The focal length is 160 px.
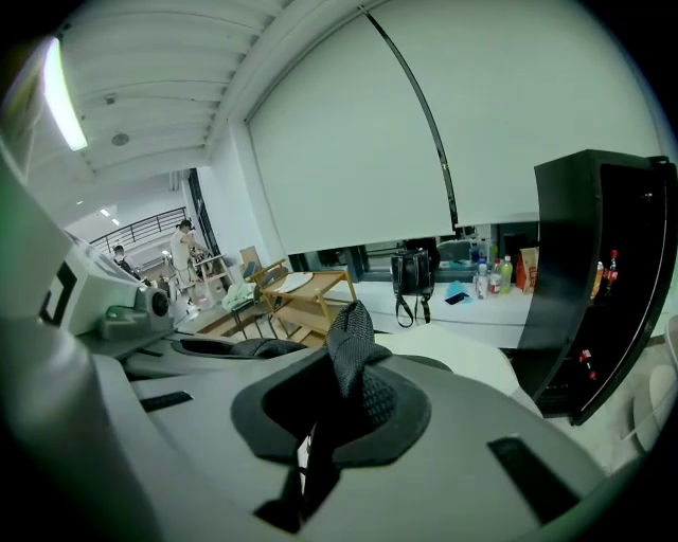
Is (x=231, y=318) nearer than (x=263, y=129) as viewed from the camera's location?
No

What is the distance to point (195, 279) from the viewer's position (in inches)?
80.77

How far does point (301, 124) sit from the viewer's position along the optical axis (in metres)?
1.011

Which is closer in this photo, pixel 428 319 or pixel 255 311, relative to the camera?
pixel 428 319

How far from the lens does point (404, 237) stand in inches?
37.35

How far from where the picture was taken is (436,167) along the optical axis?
0.678 meters

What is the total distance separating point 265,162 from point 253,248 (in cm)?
100.9

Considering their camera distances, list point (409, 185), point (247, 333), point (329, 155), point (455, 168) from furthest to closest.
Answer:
1. point (247, 333)
2. point (329, 155)
3. point (409, 185)
4. point (455, 168)

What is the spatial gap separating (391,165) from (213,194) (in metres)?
2.868

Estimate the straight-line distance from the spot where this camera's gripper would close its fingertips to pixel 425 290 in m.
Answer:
0.928

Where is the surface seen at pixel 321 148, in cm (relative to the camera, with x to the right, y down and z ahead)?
(-12.0, -86.9, 101.6)

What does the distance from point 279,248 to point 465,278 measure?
69.18 inches

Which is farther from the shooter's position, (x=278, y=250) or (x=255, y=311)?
(x=278, y=250)

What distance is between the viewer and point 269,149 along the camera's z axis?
52.00 inches

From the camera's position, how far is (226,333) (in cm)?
168.7

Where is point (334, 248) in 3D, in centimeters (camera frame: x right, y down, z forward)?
(-3.1, -16.1, 133.0)

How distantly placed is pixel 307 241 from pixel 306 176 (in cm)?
58.5

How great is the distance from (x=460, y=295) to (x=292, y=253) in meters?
1.549

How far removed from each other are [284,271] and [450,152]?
139.3 cm

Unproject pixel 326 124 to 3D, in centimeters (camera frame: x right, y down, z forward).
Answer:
(-7.8, -100.7, 90.7)

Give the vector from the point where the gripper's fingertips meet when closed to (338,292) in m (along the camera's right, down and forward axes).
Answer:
(0.011, 0.161, 1.240)

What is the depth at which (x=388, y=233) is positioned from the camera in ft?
3.282

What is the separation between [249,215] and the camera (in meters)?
1.633

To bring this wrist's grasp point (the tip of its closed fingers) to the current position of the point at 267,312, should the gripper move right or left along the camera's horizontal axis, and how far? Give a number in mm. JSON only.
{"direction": "left", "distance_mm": 588}

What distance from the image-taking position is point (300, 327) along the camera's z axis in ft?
4.382

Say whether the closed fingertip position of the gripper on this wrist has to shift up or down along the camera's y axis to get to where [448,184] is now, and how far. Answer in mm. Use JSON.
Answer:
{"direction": "up", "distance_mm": 483}

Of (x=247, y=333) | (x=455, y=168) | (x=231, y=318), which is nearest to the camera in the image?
(x=455, y=168)
